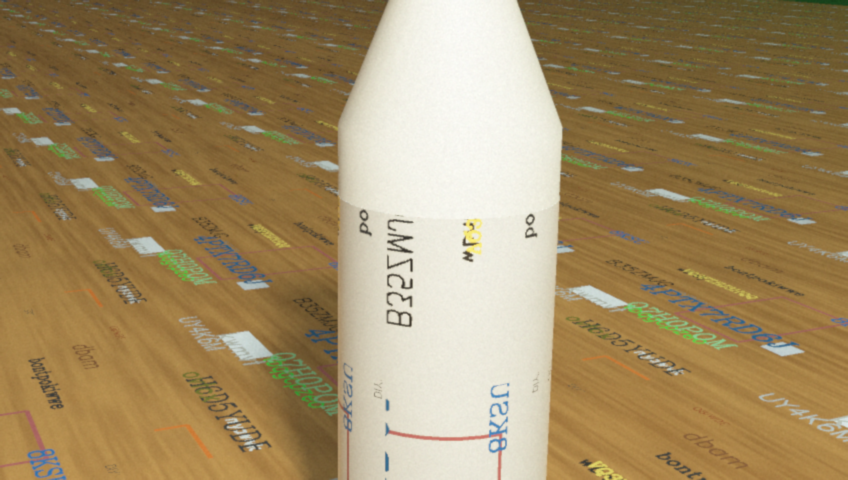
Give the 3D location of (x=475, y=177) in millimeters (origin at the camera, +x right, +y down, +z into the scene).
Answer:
(11, -14, 257)

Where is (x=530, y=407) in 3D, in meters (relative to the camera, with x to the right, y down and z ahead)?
(0.025, 0.039, 0.280)

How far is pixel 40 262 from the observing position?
1.900 feet

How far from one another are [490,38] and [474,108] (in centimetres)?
1.6

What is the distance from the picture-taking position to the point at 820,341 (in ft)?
1.594

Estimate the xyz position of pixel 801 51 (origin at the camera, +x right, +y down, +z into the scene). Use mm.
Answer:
(548, -274, 1725)

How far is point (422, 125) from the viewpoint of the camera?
256 mm

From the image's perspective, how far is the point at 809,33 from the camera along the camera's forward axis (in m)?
2.052

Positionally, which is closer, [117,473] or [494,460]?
[494,460]

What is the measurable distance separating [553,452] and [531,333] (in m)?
0.114

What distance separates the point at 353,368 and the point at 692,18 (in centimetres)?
221.5

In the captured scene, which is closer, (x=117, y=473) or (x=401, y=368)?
(x=401, y=368)

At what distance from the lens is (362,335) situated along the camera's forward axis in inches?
10.83

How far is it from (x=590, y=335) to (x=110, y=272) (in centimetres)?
23.2

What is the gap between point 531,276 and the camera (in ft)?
0.888

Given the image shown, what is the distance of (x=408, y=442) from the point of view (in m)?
0.274

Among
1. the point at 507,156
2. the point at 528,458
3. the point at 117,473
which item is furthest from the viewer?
the point at 117,473

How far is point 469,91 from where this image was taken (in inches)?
10.11

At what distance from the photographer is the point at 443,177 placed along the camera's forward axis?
257 millimetres

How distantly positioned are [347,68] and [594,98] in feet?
1.138

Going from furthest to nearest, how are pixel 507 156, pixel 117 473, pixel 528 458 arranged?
pixel 117 473 → pixel 528 458 → pixel 507 156
